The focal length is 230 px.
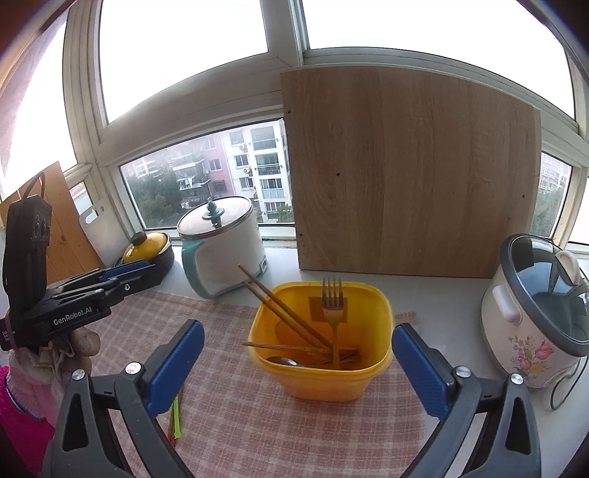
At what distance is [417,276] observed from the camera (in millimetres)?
439

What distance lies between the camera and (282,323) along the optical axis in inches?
10.91

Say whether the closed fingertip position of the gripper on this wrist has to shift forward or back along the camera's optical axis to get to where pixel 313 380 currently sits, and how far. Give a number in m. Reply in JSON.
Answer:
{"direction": "forward", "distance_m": 0.058}

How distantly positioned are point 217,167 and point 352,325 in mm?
515

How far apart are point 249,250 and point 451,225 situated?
1.355 feet

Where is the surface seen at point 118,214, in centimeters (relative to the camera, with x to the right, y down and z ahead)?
(-66.3, -15.3, 64.2)

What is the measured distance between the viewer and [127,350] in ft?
1.17

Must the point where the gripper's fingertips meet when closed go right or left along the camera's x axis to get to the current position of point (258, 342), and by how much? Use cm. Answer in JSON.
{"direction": "left", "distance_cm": 4.1}

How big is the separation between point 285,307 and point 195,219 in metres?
0.30

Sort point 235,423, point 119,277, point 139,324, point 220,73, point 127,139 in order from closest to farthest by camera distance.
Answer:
point 119,277 < point 235,423 < point 220,73 < point 139,324 < point 127,139

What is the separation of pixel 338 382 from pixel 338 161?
1.127ft

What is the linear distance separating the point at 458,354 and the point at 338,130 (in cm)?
43.6

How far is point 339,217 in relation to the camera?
16.73 inches

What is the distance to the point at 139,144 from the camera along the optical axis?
464mm

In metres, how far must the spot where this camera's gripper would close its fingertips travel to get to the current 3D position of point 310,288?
0.14

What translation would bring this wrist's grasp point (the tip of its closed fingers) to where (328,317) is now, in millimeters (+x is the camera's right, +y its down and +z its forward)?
(37, 35, 124)

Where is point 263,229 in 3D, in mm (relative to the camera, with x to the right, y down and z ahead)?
(-91, -73, 629)

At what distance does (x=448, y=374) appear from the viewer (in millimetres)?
62

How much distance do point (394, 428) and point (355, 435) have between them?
55 mm

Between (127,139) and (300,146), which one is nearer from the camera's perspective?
(300,146)

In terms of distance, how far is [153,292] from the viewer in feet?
1.63

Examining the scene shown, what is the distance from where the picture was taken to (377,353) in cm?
24.1

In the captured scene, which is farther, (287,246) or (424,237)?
(287,246)

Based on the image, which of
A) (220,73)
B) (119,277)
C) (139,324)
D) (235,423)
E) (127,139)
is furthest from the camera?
(127,139)

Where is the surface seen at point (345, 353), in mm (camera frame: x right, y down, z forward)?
(77, 153, 324)

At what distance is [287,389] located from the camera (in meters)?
0.26

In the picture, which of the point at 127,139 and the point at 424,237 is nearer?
the point at 424,237
